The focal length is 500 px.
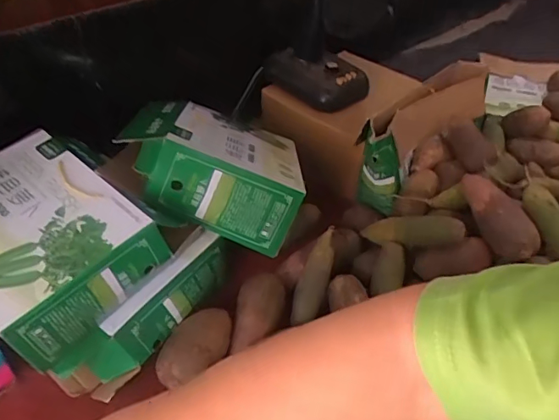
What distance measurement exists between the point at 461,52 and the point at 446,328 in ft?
6.73

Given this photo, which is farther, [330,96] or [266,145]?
[330,96]

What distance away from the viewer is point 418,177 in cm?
105.7

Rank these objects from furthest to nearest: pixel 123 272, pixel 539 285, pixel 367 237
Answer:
pixel 367 237 > pixel 123 272 > pixel 539 285

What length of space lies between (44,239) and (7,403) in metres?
0.27

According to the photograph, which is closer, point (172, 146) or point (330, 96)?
point (172, 146)

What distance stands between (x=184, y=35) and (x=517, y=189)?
0.84m

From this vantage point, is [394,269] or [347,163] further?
[347,163]

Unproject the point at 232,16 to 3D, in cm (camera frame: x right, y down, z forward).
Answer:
(-11.0, -45.1, 116.9)

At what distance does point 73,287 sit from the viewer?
72.8 centimetres

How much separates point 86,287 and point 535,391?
2.186 feet

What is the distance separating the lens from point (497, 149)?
1.10 meters

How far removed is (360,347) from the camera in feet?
0.84

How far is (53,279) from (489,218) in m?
0.71

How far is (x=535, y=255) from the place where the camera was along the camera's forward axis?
2.794 ft

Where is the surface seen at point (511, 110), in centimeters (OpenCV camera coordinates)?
(60.1, -25.7, 129.6)

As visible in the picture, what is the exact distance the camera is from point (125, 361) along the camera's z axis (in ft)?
2.70

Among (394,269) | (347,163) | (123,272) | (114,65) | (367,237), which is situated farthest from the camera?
(114,65)

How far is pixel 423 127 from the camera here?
1278mm

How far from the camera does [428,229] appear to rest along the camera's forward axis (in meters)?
0.90

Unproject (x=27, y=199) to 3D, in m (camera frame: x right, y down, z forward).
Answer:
(-0.421, -0.018, 0.838)

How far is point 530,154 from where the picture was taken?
1216mm

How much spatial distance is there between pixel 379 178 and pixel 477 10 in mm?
1541
